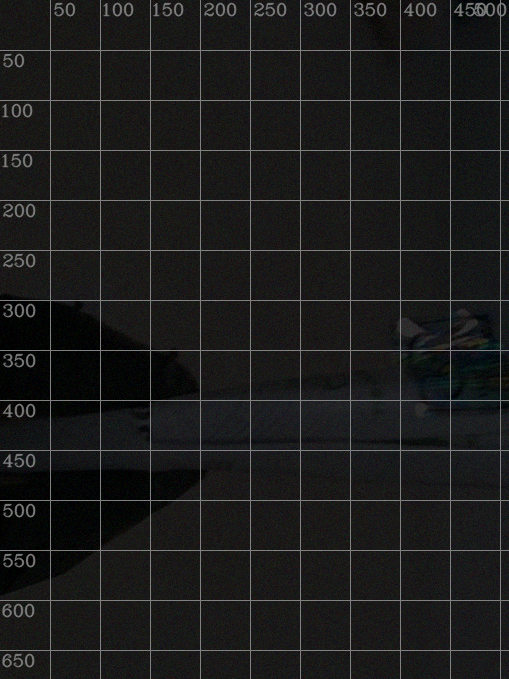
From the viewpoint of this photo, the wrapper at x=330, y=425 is 0.08 m away.
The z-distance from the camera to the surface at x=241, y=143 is 0.47 m.
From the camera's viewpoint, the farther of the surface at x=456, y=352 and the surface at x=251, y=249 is the surface at x=251, y=249.
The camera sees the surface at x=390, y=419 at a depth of 0.08 m.
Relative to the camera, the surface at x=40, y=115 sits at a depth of 0.31 m.
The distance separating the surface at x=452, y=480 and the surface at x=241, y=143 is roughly 0.43 m.
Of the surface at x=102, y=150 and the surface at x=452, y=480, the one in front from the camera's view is the surface at x=452, y=480.
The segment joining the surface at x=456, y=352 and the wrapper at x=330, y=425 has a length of 0.03 m.
